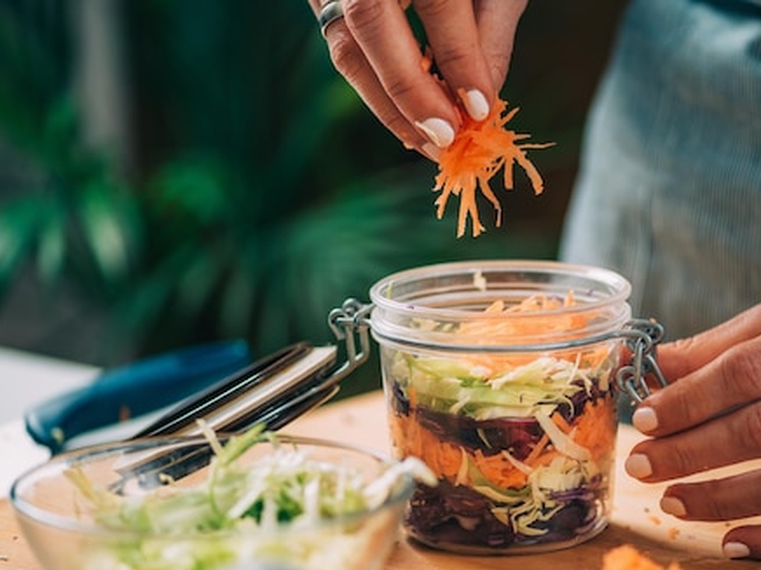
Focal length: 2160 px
To fit around the glass jar at 507,396, the fingers should spread 4.3 inches.
Relative to the camera, the glass jar at 507,396 sits at a depth of 33.3 inches.
